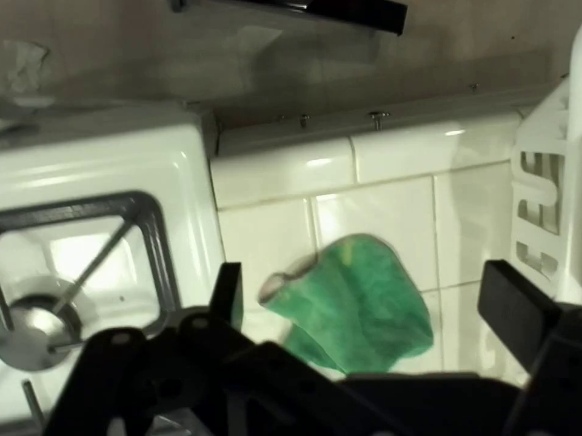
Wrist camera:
- what depth is pixel (x=403, y=247) at
No need to be exact. Answer in a sentence.
- I'd say 41 centimetres.
- Need to know how much deeper pixel (x=369, y=109) is than pixel (x=481, y=172). No need to be exact. Answer in a sentence.
- My estimate is 94 centimetres.
- At what distance from the camera does pixel (x=14, y=209) appear? No need to be exact. Tell me briefly.
- Looks like 35 centimetres.
- How far is pixel (x=468, y=387) from me, looking through this camera? No need to be exact. Answer in a sentence.
- It's 9 centimetres away.
